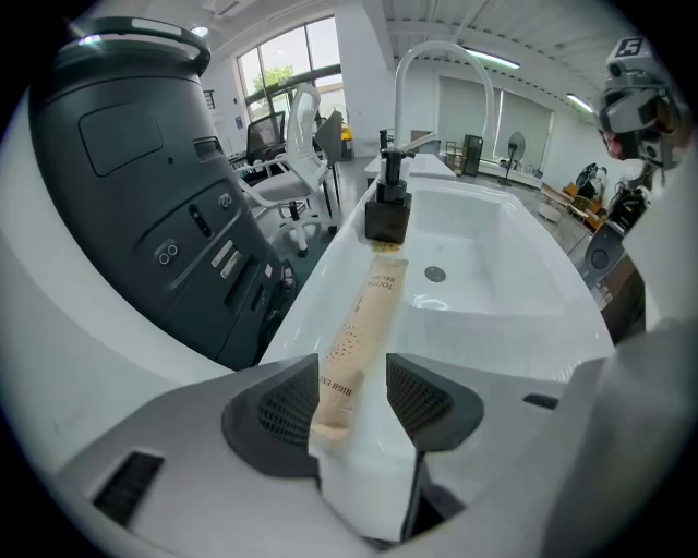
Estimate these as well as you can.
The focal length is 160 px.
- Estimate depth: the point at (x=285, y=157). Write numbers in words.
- sixty-two centimetres
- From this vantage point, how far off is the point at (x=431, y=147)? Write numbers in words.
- three hundred four centimetres
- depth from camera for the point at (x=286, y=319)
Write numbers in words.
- fifteen centimetres
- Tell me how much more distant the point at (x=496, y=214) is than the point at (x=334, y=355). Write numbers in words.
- twenty-four centimetres
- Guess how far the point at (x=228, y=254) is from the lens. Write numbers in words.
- thirty-nine centimetres
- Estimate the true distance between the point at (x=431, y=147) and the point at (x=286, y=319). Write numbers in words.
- four hundred sixty-four centimetres
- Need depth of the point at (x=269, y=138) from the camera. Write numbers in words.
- one hundred eighteen centimetres
